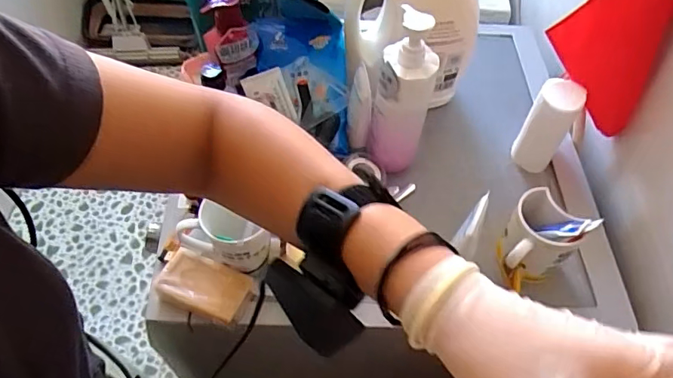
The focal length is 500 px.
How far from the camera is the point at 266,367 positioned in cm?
109.4

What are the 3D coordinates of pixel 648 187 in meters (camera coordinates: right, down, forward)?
(0.421, -0.002, 0.680)

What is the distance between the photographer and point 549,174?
29.74 inches

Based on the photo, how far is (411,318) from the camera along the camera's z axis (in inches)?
9.72

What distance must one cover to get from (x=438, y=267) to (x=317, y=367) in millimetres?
913

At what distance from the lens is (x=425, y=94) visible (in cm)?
59.1

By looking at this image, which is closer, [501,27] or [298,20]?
[298,20]

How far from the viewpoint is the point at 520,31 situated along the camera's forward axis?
0.93 meters

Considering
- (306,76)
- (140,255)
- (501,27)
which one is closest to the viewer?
(306,76)

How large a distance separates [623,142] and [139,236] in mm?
1338

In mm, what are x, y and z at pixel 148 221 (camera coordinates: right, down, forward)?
(-588, 103, 1573)

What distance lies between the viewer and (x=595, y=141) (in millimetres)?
731

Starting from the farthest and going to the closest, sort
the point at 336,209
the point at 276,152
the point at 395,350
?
the point at 395,350 → the point at 276,152 → the point at 336,209

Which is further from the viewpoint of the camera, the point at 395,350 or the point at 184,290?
the point at 395,350

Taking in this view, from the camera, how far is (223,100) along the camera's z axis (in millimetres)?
342

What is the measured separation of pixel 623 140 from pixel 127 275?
1.31m

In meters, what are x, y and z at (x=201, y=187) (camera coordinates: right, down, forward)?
(-0.092, -0.001, 0.343)

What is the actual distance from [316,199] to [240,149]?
0.221 feet

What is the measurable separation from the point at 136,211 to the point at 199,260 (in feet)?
3.55

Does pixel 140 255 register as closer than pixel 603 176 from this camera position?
No

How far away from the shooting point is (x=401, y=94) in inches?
23.66

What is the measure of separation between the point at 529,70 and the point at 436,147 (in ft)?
0.96

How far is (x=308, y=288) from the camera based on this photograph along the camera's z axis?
0.976ft
